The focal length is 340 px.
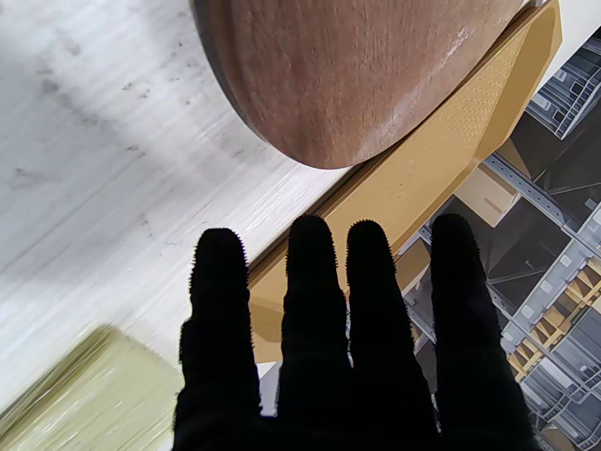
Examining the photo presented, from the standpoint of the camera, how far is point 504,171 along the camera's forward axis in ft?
1.73

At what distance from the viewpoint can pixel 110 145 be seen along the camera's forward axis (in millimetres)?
103

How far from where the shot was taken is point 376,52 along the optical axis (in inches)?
5.21

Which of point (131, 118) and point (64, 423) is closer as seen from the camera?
point (131, 118)

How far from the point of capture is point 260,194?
0.548 ft

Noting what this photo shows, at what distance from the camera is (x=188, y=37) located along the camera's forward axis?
3.80 inches

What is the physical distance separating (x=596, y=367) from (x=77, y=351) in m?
0.61

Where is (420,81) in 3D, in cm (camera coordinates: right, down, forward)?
(6.3, -7.6, 17.4)

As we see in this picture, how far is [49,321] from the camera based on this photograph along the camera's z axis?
0.430 ft

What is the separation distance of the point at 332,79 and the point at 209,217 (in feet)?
0.25

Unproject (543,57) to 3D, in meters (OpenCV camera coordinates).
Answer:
(0.211, -0.145, 0.277)

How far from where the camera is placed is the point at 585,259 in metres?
0.47

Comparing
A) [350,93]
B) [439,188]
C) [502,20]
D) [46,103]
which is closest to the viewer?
[46,103]

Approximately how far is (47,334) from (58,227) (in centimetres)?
5.2

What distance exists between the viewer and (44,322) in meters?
0.13

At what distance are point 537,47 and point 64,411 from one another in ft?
1.29

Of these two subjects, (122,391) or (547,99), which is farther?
(547,99)

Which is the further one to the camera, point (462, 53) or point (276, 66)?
point (462, 53)

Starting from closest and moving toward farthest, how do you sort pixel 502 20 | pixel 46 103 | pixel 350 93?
pixel 46 103, pixel 350 93, pixel 502 20

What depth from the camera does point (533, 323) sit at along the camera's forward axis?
1.586 feet

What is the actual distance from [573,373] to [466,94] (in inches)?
17.78

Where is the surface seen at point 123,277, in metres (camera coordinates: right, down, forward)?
(-0.070, 0.020, 0.142)

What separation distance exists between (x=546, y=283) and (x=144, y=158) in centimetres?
57.5
